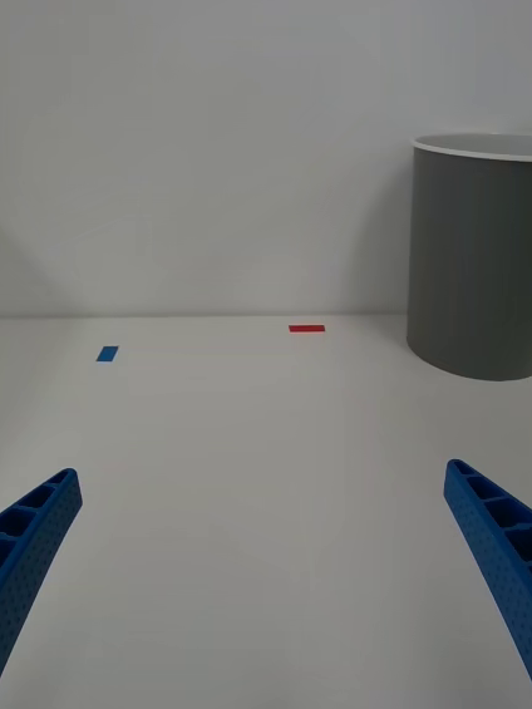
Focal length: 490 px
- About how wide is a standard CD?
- A standard CD is about 12 centimeters across.
- quick q: the gray bin near (x=492, y=255) under 110 centimetres from the cam?
- Yes.
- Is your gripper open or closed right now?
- Open
- How far back from the lens is point (x=213, y=604)? Round it. Don't use digits.
- Thirty centimetres.
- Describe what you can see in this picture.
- A dark gray round container with a light rim stands on a white surface near a white wall, with a small blue mark and a small red mark on the surface and two blue gripper fingers at the edges.
- In this picture, how far from the camera is point (x=506, y=471)? Round it. Don't use digits.
- Forty centimetres.
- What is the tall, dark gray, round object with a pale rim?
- A bin or similar container
